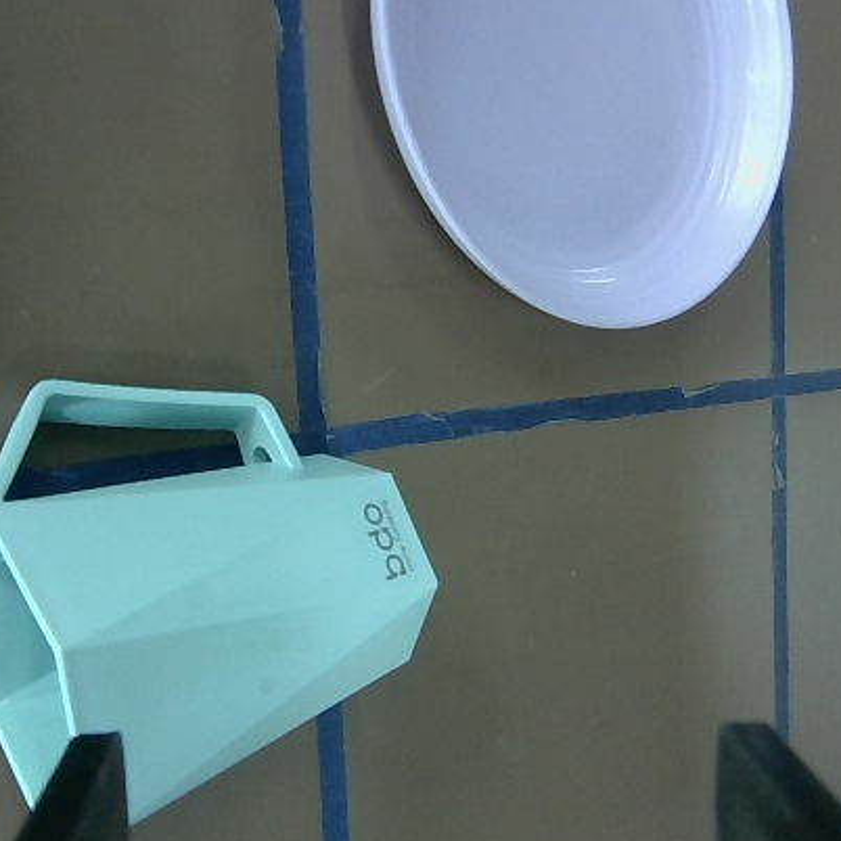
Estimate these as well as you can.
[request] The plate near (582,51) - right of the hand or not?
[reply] yes
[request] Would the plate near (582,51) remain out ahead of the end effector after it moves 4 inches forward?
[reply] yes
